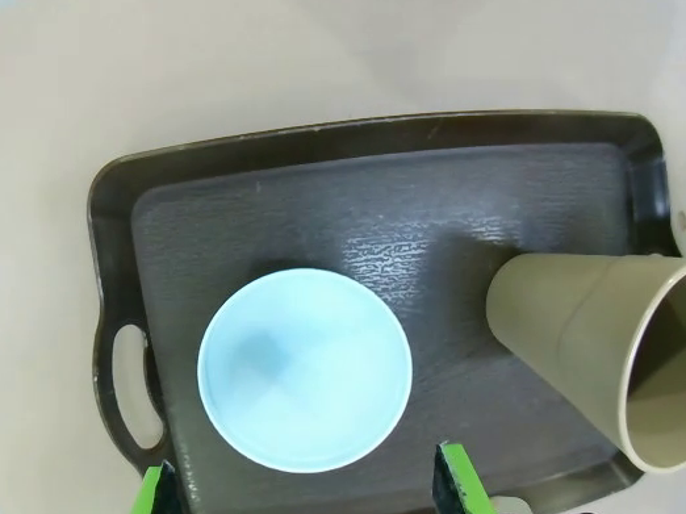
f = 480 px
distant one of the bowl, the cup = the bowl
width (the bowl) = 114 millimetres
